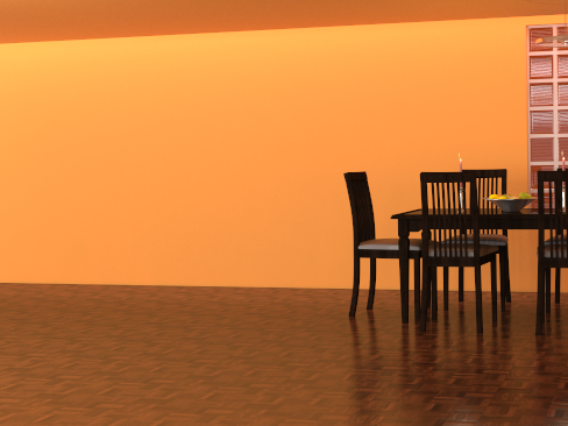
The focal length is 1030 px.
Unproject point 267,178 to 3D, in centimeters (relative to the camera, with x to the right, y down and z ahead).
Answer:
(-11, -24, 714)

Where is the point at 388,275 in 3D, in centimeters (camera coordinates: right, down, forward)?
(70, 42, 689)

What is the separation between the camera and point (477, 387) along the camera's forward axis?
12.7 feet

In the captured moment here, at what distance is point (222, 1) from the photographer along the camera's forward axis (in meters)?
5.47

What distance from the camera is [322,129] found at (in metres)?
6.98

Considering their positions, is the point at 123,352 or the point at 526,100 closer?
the point at 123,352

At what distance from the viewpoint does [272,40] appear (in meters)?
7.07

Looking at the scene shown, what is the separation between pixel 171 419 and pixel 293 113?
381 centimetres

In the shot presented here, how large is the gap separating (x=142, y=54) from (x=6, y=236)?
1733 millimetres

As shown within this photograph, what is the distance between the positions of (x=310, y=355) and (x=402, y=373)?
0.57m

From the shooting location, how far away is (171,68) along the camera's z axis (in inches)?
289

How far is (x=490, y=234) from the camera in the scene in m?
5.99

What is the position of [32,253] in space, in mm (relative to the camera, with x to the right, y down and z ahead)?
(-1848, 293, 7786)

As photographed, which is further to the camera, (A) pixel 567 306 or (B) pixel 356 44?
(B) pixel 356 44

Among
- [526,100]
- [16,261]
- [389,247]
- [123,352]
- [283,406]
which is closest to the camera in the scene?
[283,406]

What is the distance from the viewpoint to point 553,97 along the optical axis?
6.47 m

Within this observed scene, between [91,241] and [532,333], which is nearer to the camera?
[532,333]

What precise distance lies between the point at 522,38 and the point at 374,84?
3.34 feet

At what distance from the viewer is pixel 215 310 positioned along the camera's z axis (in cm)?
612

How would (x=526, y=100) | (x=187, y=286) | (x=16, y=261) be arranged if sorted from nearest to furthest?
(x=526, y=100), (x=187, y=286), (x=16, y=261)

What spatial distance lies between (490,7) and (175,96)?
2.54 meters

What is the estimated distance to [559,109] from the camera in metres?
6.46

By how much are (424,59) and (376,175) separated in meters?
0.83
